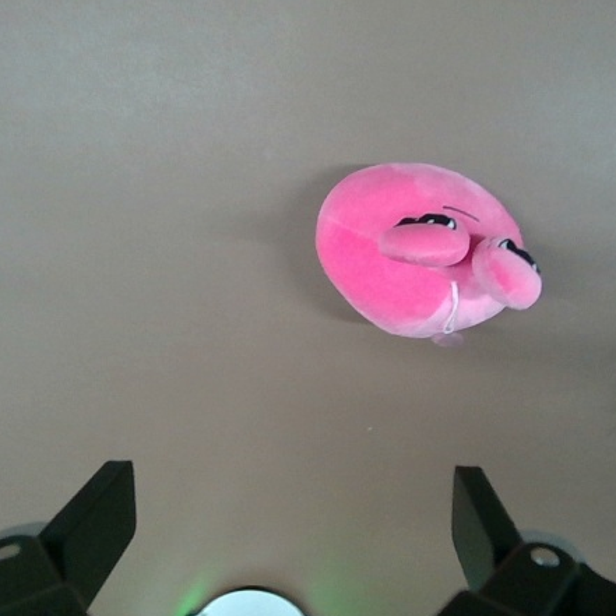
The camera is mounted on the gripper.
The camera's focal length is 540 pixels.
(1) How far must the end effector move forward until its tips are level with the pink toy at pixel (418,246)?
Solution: Counting only the direction the gripper points, the pink toy at pixel (418,246) is ahead of the jaw tips by 8.2 inches.
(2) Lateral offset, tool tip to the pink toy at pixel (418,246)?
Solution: Lining my fingers up with the pink toy at pixel (418,246) takes a sideways move of 2.8 inches to the right.
